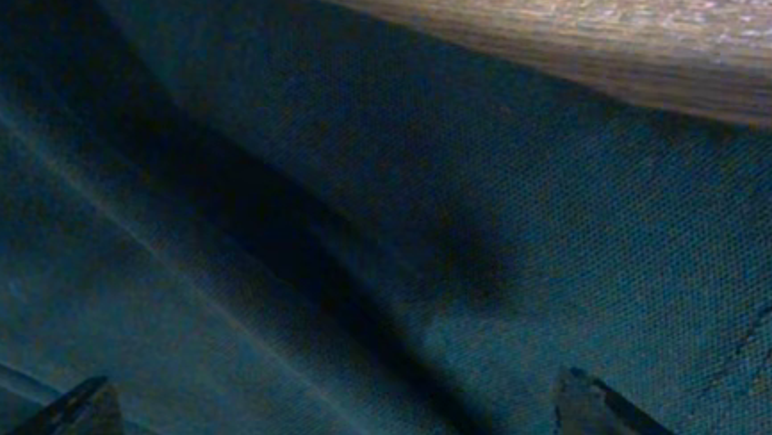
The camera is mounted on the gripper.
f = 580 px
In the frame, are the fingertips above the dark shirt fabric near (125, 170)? No.
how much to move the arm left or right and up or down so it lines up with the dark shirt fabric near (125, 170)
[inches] 1.8 inches left, then 0.8 inches up.
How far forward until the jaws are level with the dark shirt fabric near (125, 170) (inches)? 2.2 inches.
